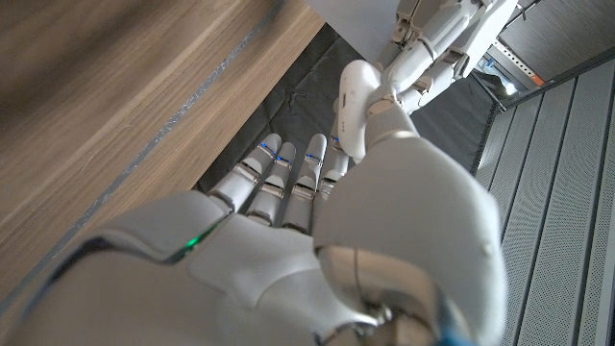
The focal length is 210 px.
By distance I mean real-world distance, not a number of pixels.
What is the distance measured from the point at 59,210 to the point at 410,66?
399 mm

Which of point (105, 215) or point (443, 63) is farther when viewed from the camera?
point (105, 215)

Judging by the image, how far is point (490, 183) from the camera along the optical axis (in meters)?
1.737

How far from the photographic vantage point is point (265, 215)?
0.108 m

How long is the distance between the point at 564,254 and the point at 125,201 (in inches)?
73.72

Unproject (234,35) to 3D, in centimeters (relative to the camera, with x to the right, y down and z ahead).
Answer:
(-12.7, -22.2, 35.3)

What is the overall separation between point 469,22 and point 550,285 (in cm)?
158.9

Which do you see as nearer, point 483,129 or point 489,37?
point 489,37

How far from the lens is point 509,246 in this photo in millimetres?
1349

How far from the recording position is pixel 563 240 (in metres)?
1.182

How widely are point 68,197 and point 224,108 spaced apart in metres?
0.286

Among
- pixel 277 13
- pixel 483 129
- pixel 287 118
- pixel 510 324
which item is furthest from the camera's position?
pixel 510 324

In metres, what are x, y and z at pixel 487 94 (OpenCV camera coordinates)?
(0.861, -0.387, 1.043)

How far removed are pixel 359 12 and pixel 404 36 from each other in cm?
19.4

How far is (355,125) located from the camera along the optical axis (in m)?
0.129

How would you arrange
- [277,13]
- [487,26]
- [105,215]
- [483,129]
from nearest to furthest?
[487,26] < [105,215] < [277,13] < [483,129]

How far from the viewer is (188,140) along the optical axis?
1.360 feet

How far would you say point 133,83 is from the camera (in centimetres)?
24.3

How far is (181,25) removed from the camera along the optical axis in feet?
0.834

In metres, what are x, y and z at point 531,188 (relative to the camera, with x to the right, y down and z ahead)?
(1.520, 0.055, 1.471)

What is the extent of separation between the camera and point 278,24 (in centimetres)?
46.4

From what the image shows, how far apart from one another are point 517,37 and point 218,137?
7.384ft

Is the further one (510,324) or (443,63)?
(510,324)
